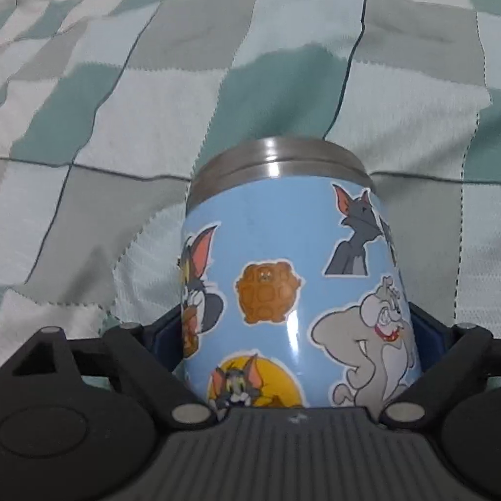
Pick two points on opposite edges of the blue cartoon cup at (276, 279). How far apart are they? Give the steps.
True size ≈ 6.6 cm
Edges: (183, 284), (399, 273)
Size in the image = √((399 − 183)² + (284 − 273)²) = 216 px
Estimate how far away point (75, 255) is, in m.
0.19
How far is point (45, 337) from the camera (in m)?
0.08
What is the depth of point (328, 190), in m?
0.11
